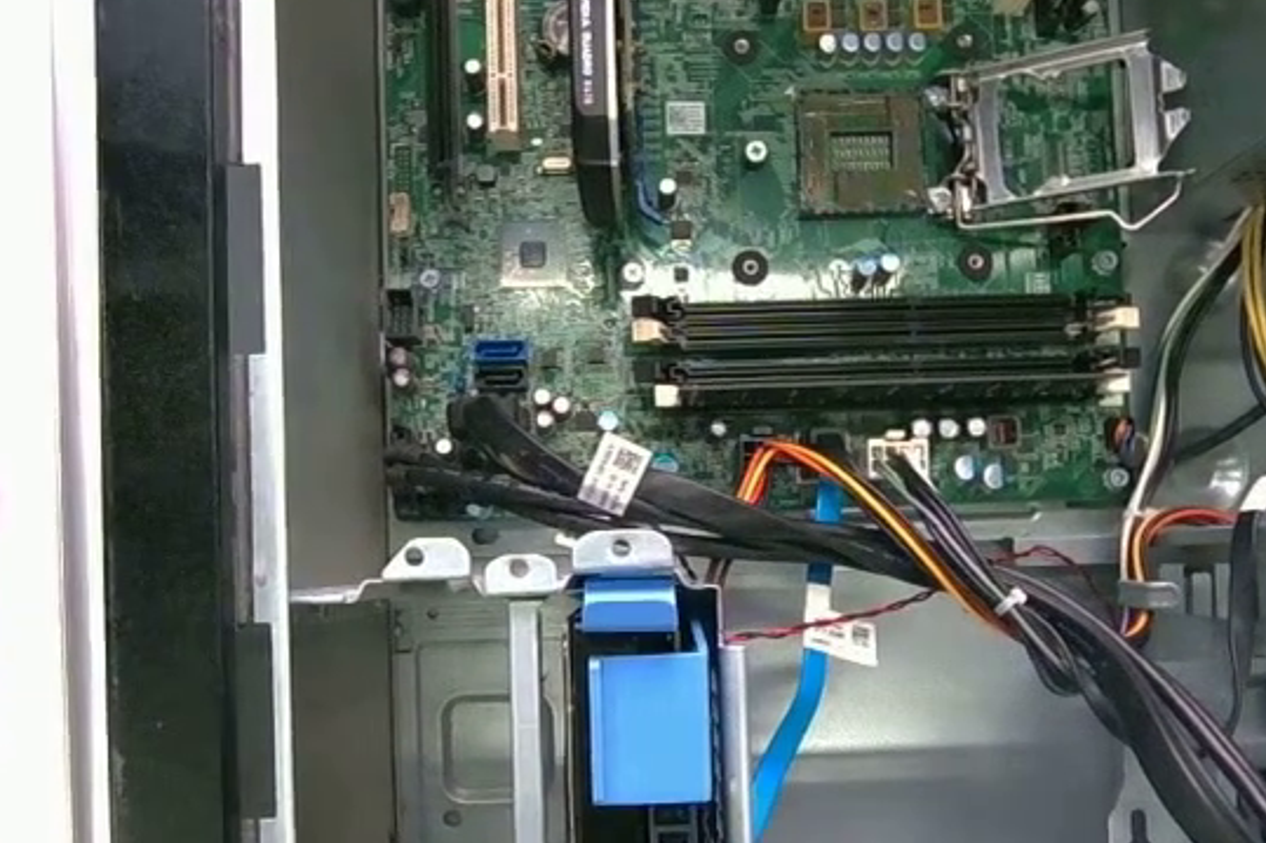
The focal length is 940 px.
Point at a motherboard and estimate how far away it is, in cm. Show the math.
Position in the image: (679, 228)
Endpoints: (386, 235), (1121, 235)
Size in pixels = 1121 - 386 = 735 px
True size ≈ 24.4 cm
Depth = focal length · true size / size in pixels = 940 · 24.4 / 735 = 31.2 cm
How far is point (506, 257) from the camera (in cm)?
30.8
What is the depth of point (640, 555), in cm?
16.4
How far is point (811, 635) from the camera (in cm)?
25.7
